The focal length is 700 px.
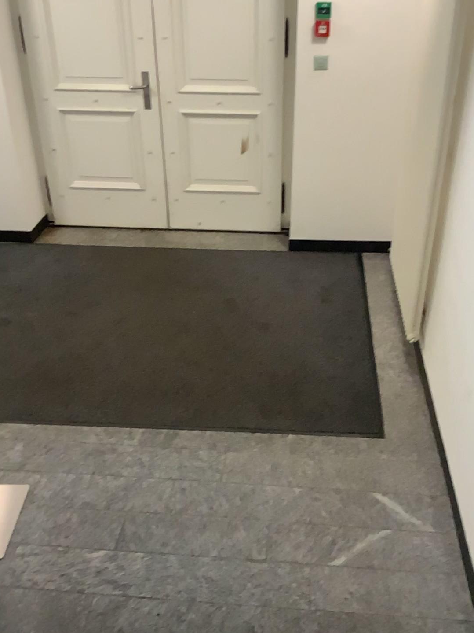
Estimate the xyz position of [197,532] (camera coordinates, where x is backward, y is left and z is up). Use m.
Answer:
(-2.84, 0.16, -0.88)

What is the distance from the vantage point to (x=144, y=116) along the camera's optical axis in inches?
193

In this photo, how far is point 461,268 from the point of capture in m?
2.98

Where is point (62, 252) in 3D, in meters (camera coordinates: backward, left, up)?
(-4.96, 1.23, 0.45)

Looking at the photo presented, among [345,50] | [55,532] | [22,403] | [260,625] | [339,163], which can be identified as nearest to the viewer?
[260,625]

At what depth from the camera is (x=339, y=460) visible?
317cm

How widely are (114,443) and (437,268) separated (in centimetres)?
178

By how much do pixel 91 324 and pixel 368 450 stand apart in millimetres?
1854

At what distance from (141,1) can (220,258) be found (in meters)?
1.75

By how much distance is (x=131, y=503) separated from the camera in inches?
117

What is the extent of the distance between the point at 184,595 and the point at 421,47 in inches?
119

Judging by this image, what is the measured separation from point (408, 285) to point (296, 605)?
1.99 metres

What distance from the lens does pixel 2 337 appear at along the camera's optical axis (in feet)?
13.4

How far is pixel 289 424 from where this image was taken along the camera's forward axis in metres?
3.39

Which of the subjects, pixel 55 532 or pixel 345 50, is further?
pixel 345 50

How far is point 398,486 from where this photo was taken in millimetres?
3037

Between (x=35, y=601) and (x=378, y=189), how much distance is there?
11.2ft

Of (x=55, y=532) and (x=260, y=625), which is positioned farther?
(x=55, y=532)

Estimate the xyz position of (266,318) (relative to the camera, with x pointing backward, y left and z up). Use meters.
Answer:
(-4.21, -0.18, -0.01)

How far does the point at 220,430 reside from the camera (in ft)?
11.0

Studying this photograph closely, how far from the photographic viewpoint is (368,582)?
261cm

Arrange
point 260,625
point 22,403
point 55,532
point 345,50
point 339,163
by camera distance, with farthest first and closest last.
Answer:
1. point 339,163
2. point 345,50
3. point 22,403
4. point 55,532
5. point 260,625

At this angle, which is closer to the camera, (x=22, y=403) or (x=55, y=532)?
(x=55, y=532)
